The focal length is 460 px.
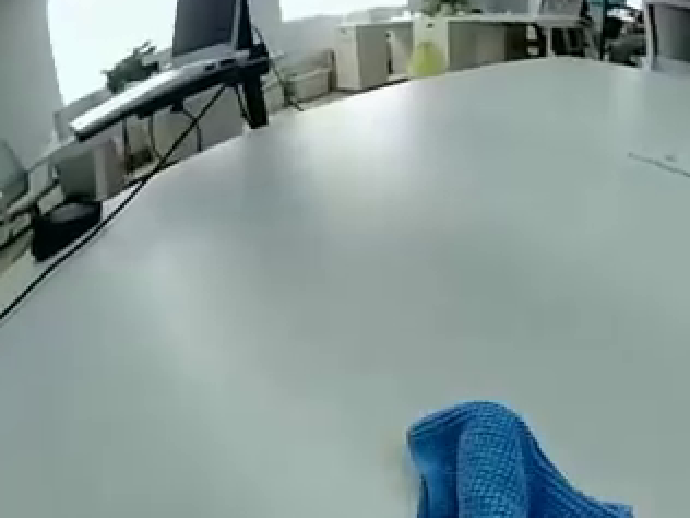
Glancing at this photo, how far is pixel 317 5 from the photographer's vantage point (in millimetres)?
4330

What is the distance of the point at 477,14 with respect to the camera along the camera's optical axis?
370.8 cm

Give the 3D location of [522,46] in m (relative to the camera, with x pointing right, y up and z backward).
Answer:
(1.545, 2.124, -3.897)

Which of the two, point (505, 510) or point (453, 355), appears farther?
point (453, 355)

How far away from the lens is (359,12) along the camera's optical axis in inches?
175.20

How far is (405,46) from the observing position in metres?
4.152

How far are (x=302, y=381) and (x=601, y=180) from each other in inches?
10.95

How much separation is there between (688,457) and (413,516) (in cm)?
10.2

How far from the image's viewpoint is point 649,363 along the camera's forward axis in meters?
0.159

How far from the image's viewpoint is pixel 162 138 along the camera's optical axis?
2273 mm

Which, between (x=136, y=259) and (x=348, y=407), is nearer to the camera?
(x=348, y=407)

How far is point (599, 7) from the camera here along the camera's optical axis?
10.117ft

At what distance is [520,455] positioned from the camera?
0.110m

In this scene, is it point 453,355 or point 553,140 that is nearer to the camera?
point 453,355

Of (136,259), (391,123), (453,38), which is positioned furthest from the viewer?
(453,38)

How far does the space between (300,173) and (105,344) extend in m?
0.238

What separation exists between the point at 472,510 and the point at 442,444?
33mm

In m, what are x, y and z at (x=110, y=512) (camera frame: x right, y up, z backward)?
(-0.108, -0.097, -0.157)

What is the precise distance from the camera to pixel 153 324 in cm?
26.8

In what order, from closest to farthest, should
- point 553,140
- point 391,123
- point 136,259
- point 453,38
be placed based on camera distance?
point 136,259 → point 553,140 → point 391,123 → point 453,38

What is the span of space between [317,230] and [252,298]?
3.02 inches

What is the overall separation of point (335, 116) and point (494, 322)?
1.581 feet

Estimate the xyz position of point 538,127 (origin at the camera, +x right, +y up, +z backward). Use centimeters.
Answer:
(19.8, 14.9, -45.4)
